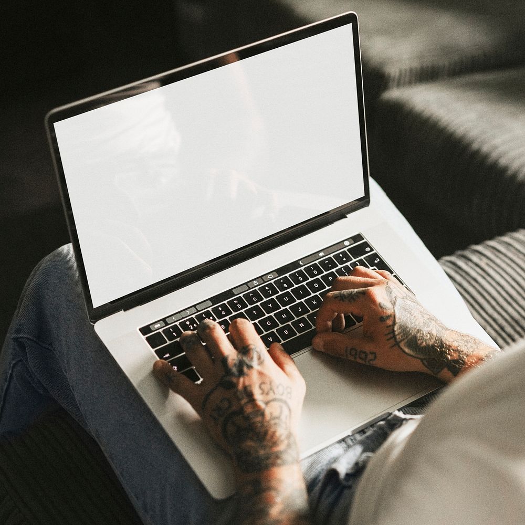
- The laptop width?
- 31.5 cm.
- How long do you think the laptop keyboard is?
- 26.2 cm.
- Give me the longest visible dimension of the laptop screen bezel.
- 36.3 cm.
